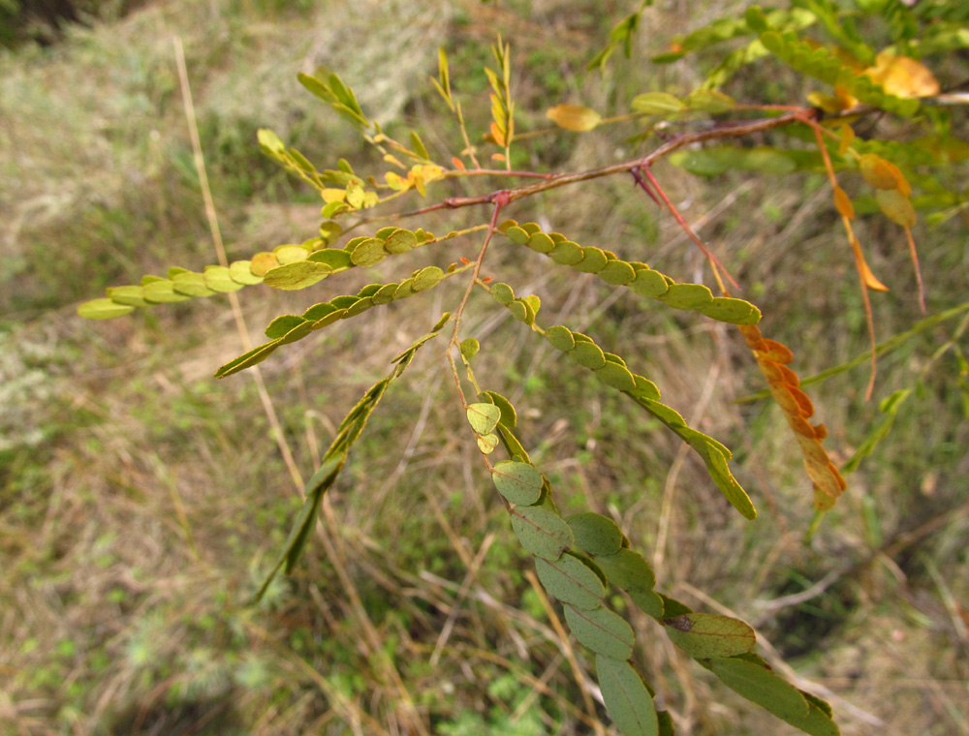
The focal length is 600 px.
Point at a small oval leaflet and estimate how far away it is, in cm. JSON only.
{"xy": [762, 688], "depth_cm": 9.8}
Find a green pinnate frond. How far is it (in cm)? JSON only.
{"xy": [628, 275], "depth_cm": 11.8}
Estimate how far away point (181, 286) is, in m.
0.132
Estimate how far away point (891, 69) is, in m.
0.158
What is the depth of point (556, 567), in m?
0.104
